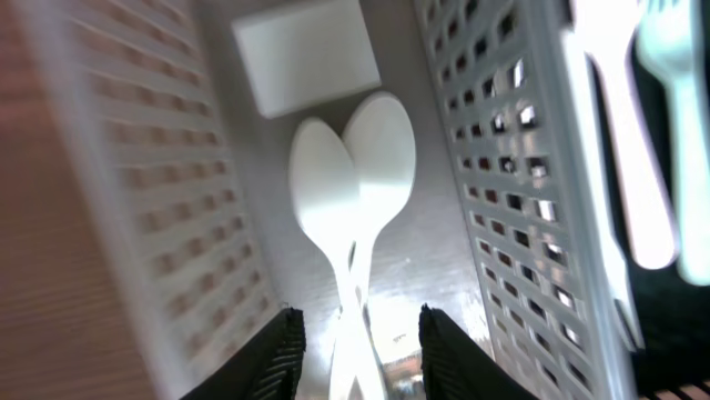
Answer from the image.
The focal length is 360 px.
Which direction, left or right in the image, do you nudge the white spoon at pixel <324, 178> to move it nearer the white plastic utensil at pixel <605, 17>?
right
If the arm slides the white spoon at pixel <324, 178> to the left in the image, does that move it away from or toward the white plastic utensil at pixel <605, 17>?
away from
